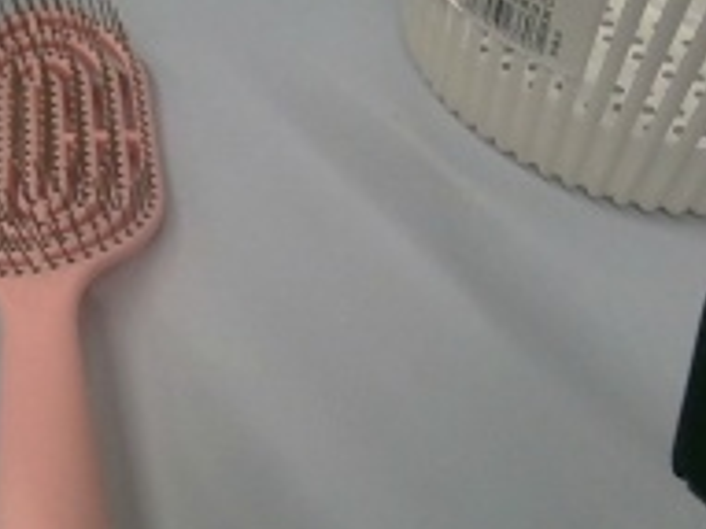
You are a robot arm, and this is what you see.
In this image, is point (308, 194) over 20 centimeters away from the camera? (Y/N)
Y
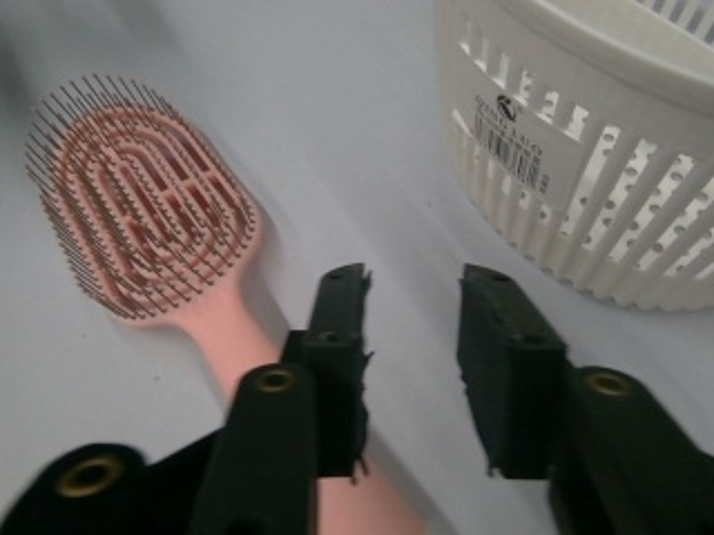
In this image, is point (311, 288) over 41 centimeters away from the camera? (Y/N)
N
